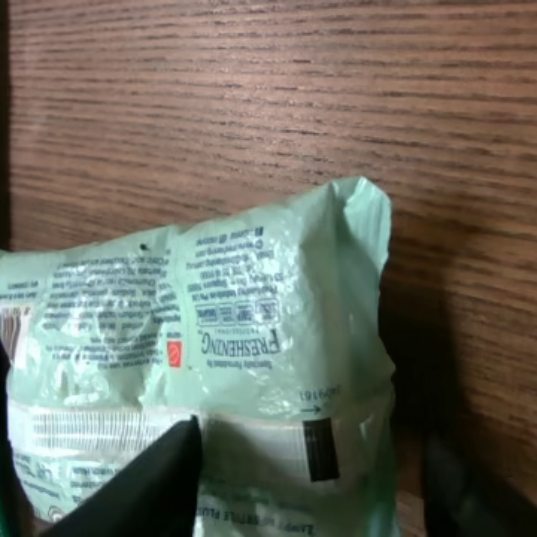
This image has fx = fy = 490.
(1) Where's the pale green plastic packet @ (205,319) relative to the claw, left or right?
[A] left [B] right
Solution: A
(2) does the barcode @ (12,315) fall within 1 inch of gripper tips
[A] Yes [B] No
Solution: B
